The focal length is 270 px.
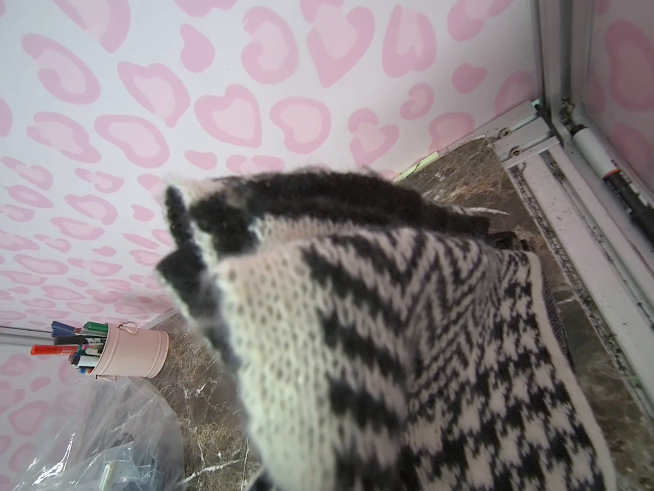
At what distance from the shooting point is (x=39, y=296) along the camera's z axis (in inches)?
24.57

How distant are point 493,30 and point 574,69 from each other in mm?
90

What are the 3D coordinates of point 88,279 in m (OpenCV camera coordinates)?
(-0.488, 0.065, 0.580)

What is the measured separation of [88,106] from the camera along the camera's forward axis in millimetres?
298

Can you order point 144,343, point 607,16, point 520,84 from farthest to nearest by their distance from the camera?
1. point 144,343
2. point 520,84
3. point 607,16

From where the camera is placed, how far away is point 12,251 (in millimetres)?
491

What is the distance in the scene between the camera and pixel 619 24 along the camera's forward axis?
0.660ft

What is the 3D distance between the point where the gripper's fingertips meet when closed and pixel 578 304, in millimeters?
233

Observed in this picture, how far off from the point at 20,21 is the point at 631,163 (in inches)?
21.86

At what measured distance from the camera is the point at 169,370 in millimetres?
587

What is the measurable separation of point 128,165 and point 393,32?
345mm

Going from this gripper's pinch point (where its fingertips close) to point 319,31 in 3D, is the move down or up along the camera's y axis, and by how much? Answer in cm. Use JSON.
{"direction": "up", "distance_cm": 23.3}

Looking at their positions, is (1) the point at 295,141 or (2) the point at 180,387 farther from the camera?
(2) the point at 180,387

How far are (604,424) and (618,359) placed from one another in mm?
50

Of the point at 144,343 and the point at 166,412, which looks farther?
the point at 144,343

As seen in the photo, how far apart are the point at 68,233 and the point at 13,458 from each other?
2.104ft

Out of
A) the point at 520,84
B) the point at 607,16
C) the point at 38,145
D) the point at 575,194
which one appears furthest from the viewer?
the point at 38,145

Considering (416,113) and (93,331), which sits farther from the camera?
(93,331)

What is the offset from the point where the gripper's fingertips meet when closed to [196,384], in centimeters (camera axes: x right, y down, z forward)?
(-24.0, 18.5, 41.2)

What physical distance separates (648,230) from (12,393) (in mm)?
1235

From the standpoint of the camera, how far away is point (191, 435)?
0.080 meters

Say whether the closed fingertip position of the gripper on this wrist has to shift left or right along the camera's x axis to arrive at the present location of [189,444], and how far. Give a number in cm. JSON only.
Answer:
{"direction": "left", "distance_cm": 4.3}

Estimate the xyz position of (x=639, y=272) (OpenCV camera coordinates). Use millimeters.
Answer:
(251, 20, 211)

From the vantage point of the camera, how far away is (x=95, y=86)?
0.282 meters

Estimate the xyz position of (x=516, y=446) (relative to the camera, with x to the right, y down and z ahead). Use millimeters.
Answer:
(46, 45, 64)

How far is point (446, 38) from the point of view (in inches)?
10.25

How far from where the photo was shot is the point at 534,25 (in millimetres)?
247
